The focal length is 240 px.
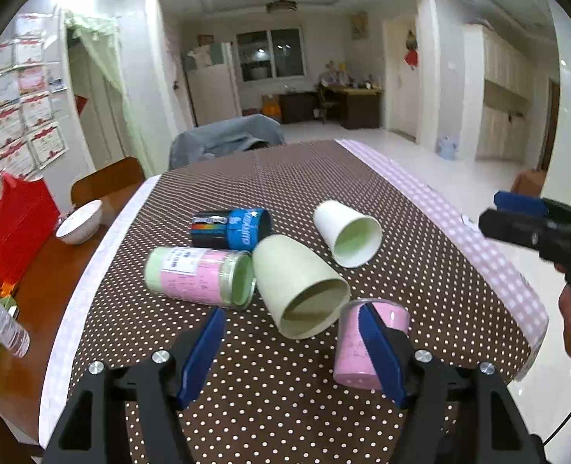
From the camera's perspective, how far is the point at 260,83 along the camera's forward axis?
4.20 metres

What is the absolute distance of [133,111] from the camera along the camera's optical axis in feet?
5.65

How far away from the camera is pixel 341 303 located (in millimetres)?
233

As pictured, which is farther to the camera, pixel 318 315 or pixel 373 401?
pixel 318 315

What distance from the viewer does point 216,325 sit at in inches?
3.99

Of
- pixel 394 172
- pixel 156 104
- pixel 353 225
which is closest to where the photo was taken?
pixel 353 225

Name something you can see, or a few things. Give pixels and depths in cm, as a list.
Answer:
- pink cup (353, 351): 14.5 cm

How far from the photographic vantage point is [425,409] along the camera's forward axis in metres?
0.04

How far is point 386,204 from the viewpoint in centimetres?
41.2

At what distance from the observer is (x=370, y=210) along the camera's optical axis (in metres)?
0.40

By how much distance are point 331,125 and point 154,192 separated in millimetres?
4120

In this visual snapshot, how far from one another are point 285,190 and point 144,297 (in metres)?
0.34

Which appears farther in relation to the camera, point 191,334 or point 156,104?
point 156,104

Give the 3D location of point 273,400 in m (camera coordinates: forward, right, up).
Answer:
(0.178, -0.011, -0.151)

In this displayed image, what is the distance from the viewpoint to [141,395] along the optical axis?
0.05m

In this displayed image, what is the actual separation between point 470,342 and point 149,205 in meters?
0.68

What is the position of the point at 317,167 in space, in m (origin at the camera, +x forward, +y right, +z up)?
(0.578, 0.080, 0.161)

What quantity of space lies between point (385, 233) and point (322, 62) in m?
5.17
